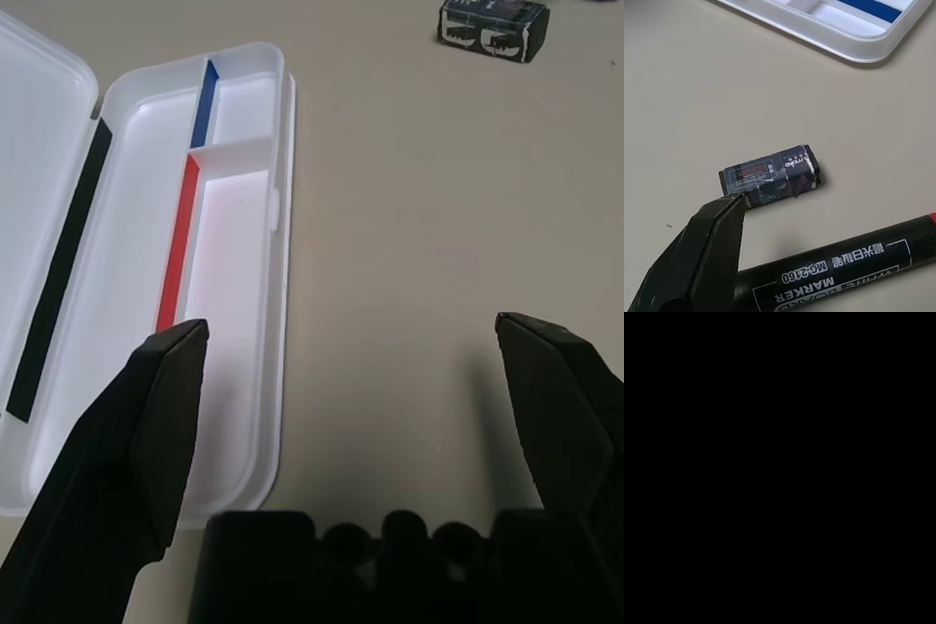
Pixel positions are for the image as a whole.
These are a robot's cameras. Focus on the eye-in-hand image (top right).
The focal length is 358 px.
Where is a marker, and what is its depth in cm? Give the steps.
Pixel: (839, 271)
Edge pixels: (832, 243), (846, 290)
Size in pixels = sqrt((846 - 832)^2 + (290 - 243)^2) = 49 px
True size ≈ 1.8 cm
Depth = focal length * true size / size in pixels = 358 * 1.8 / 49 = 13.2 cm
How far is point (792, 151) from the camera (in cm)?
15.8
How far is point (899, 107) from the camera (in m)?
0.187
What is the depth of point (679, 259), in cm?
8.3
